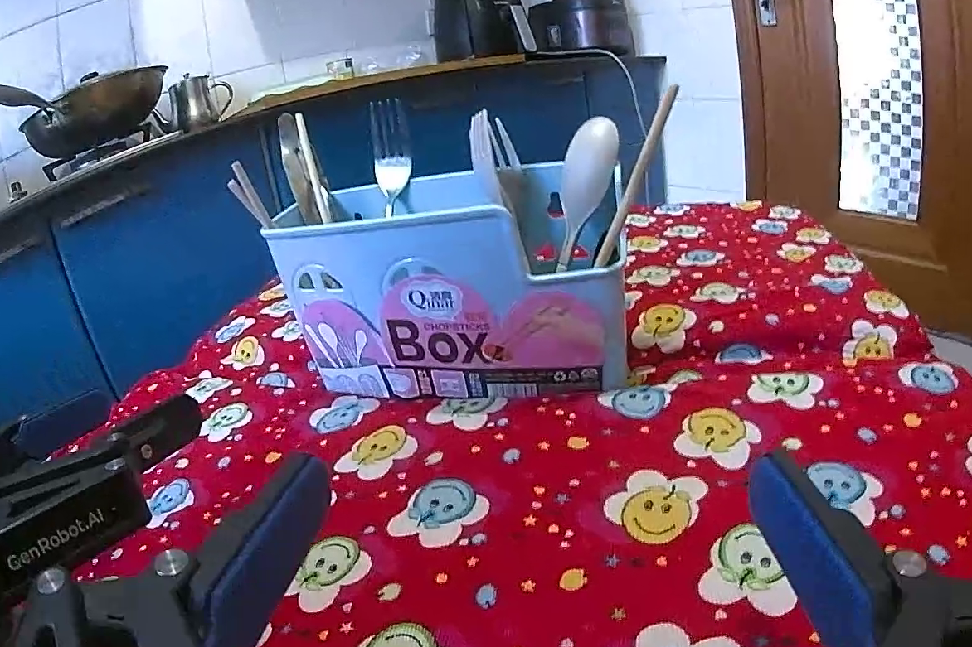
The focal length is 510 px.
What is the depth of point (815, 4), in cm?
107.7
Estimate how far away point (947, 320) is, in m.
1.157
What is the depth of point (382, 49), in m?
1.315
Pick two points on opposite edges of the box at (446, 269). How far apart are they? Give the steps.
True size ≈ 12.5 cm
Edge pixels: (438, 175), (458, 397)
Apparent size = sqrt((458 - 438)^2 + (397 - 175)^2) = 223 px
